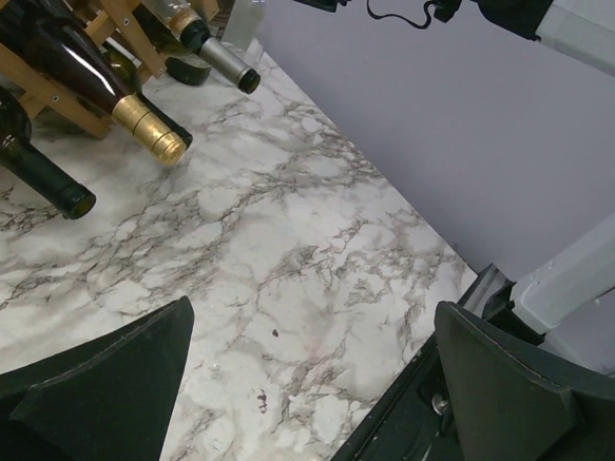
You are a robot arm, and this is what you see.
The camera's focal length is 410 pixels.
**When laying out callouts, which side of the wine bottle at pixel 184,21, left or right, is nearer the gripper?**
right

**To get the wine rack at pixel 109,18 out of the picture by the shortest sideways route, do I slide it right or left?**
left

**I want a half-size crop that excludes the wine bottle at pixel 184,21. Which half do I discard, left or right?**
left

